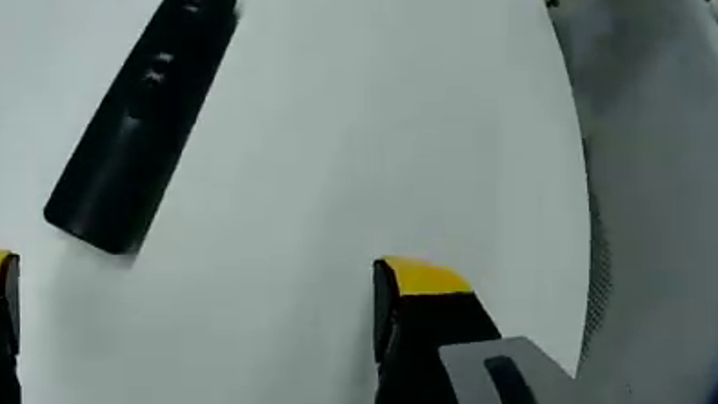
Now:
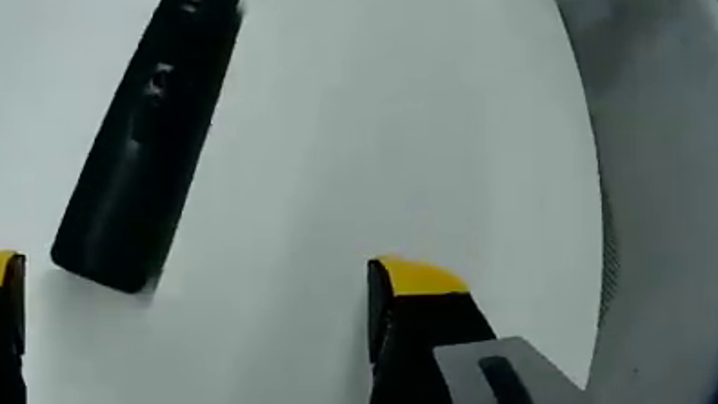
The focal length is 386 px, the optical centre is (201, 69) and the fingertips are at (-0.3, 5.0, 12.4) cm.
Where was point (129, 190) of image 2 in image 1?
[125, 159]
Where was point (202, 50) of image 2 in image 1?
[200, 44]
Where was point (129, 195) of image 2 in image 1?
[124, 164]
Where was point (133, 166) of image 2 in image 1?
[130, 139]
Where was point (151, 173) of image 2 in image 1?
[146, 147]
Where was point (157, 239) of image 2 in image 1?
[143, 201]
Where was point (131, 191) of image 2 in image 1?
[126, 161]
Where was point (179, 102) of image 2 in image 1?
[173, 89]
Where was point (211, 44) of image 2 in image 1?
[208, 40]
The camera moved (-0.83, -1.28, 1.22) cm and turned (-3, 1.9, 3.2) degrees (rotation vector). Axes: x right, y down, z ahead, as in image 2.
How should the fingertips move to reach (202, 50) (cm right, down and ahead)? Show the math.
Match in image 1: (200, 44)
Lens distortion: small
With the camera's turn undone = (200, 44) rotated by (3, -1.9, -3.2) degrees = (185, 24)
Parallax in y = 24 − 50 = -26 px
Pixels from centre = 24 − 69 = -45 px
Depth = (focal length × move down − pixels from centre × move ahead) / parallax = (386 × (-1.28) − (-45) × 1.22) / (-26) = (-494.08 − (-54.9)) / (-26) = -439.18 / (-26) = 16.9 cm
Right of the camera = (x − centre x) × depth / focal length = (202 − 201) × 16.9 / 386 = 0.0 cm
Down from the camera = (y − centre y) × depth / focal length = (50 − 69) × 16.9 / 386 = -0.8 cm
Offset = (right, down, depth) − fingertips = (0.0, -0.8, 16.9) − (-0.3, 5.0, 12.4) = (0.3, -5.8, 4.5) cm
If I closed now, would that point be between the fingertips? no
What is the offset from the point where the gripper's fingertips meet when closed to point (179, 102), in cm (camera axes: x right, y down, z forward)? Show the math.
Match in image 1: (173, 89)
Lens distortion: small
With the camera's turn undone = (173, 89) rotated by (3, -1.9, -3.2) degrees = (161, 71)
Parallax in y = 71 − 102 = -31 px
Pixels from centre = 71 − 69 = 2 px
Depth = (focal length × move down − pixels from centre × move ahead) / parallax = (386 × (-1.28) − 2 × 1.22) / (-31) = (-494.08 − 2.44) / (-31) = -496.52 / (-31) = 16.0 cm
Right of the camera = (x − centre x) × depth / focal length = (179 − 201) × 16.0 / 386 = -0.9 cm
Down from the camera = (y − centre y) × depth / focal length = (102 − 69) × 16.0 / 386 = 1.4 cm
Offset = (right, down, depth) − fingertips = (-0.9, 1.4, 16.0) − (-0.3, 5.0, 12.4) = (-0.6, -3.6, 3.6) cm
If I closed now, would that point be between the fingertips? no
